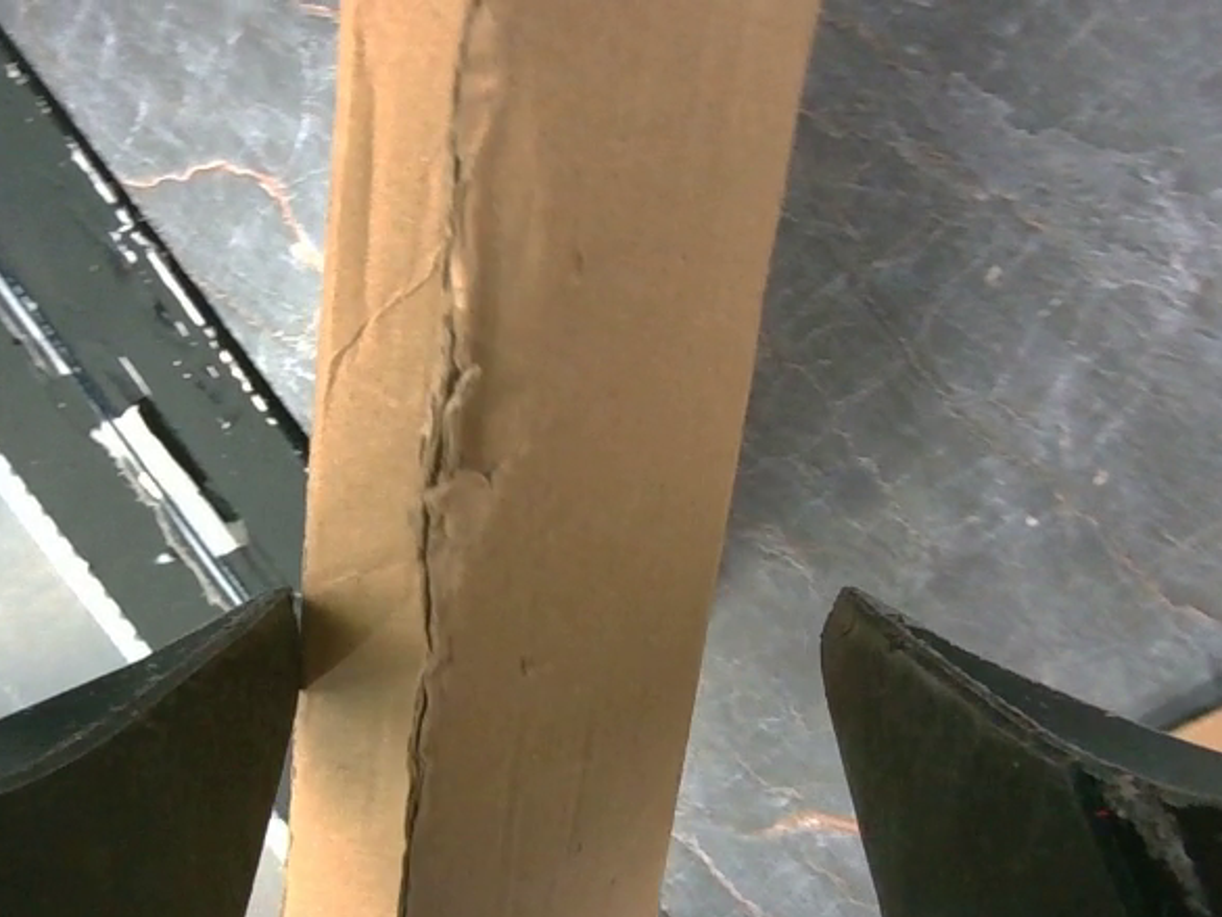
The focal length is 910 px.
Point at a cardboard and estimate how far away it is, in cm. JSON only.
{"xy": [565, 130], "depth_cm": 11.5}
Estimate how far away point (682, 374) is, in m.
0.129
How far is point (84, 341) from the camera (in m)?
0.354
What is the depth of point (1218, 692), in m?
0.289
